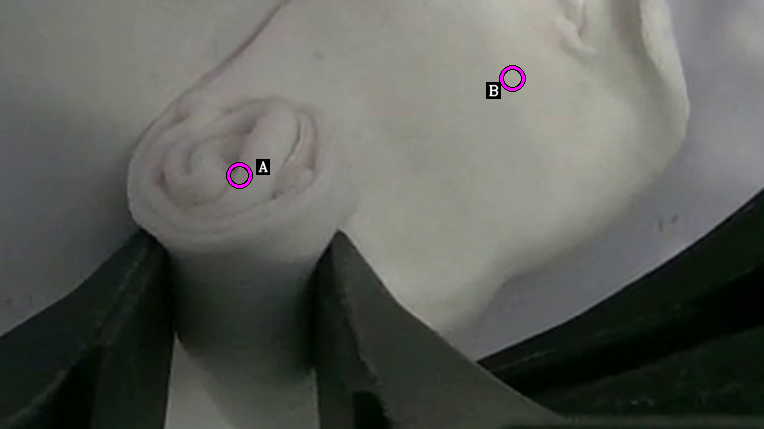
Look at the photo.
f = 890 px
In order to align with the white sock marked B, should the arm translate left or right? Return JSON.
{"answer": "right"}
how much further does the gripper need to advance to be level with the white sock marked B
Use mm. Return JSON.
{"answer_mm": 46}
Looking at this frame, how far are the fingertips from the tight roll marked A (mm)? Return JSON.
{"answer_mm": 15}
